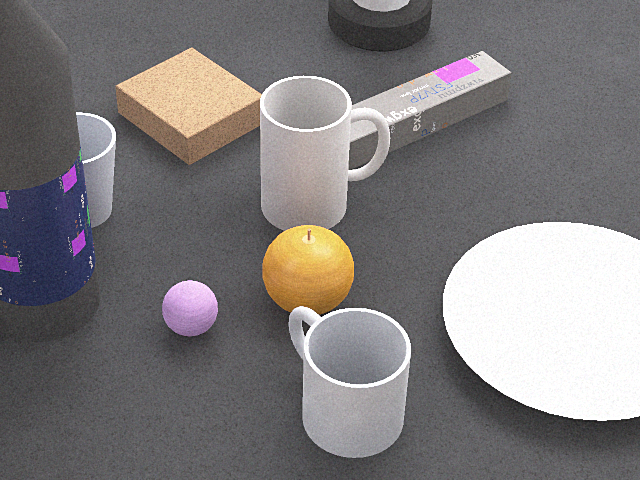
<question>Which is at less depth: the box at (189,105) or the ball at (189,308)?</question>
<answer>The ball.</answer>
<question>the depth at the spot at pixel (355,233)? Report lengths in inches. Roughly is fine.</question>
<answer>44 inches.</answer>
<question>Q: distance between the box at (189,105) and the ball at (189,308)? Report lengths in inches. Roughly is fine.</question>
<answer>10 inches.</answer>
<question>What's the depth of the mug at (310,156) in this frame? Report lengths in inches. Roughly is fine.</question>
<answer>41 inches.</answer>
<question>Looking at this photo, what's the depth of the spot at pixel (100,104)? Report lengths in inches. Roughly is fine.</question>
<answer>48 inches.</answer>
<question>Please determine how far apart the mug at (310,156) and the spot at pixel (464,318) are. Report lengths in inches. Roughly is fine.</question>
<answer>7 inches.</answer>
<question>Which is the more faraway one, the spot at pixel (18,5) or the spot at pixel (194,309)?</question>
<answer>The spot at pixel (194,309).</answer>
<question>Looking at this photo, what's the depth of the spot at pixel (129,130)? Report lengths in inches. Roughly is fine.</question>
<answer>47 inches.</answer>
